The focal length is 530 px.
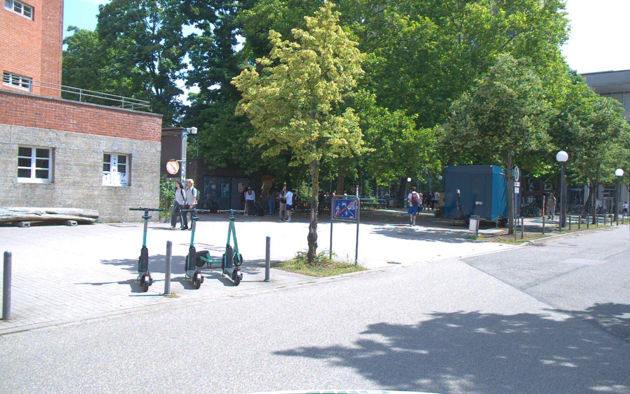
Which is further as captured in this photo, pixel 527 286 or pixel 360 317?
pixel 527 286

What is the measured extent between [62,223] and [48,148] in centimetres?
248

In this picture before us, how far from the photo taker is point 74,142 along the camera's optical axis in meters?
18.7

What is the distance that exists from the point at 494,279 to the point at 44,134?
1504 cm

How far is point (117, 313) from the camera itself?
701 cm

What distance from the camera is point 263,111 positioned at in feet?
37.5

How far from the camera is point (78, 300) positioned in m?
7.61

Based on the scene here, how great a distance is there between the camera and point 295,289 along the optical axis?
928 centimetres

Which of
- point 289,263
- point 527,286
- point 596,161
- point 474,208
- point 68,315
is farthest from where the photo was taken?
point 596,161

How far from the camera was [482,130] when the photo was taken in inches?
901

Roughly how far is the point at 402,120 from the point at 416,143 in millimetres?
1898

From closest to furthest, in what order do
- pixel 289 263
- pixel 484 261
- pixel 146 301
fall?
pixel 146 301
pixel 289 263
pixel 484 261

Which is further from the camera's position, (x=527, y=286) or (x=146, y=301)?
(x=527, y=286)

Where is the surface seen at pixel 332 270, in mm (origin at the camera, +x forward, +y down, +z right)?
(11629, 1598, 276)

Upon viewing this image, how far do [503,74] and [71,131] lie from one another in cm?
1765

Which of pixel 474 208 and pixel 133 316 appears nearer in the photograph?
pixel 133 316

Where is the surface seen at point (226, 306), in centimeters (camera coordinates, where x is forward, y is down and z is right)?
(774, 158, -136)

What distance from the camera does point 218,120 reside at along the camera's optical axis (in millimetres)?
31719

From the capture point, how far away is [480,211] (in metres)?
26.0

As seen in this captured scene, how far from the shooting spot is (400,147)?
27039mm

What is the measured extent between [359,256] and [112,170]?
428 inches

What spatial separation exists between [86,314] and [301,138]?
18.3ft

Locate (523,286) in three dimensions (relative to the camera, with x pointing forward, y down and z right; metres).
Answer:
(10.35, 1.72, 3.97)
